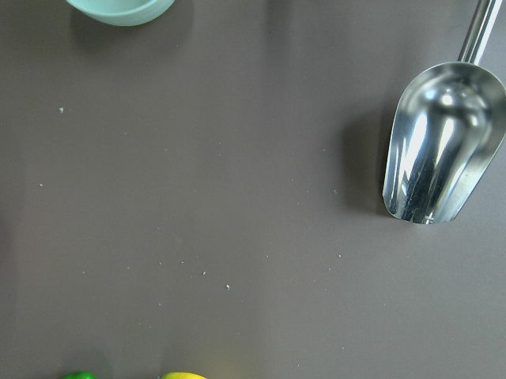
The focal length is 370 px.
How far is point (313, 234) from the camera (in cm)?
35.8
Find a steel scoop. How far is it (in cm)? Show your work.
Location: (448, 129)
Edges: (430, 222), (469, 29)
Size in pixels = sqrt((469 - 430)^2 + (222 - 29)^2) = 197 px
Real size ≈ 17.5 cm
Depth = focal length * real size / size in pixels = 370 * 17.5 / 197 = 32.9 cm
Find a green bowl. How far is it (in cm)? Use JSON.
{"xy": [113, 16], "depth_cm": 33.5}
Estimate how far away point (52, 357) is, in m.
0.363
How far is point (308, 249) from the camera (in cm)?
35.7
